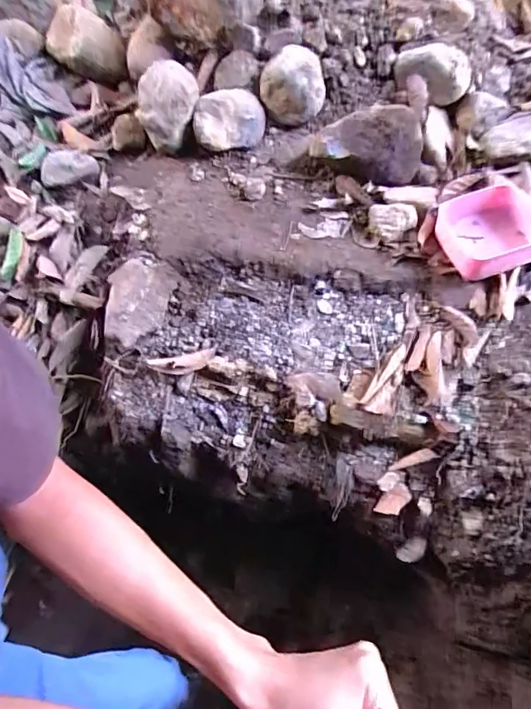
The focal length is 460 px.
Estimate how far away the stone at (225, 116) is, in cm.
76.3
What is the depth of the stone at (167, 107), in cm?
76.8
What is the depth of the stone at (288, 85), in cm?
74.8
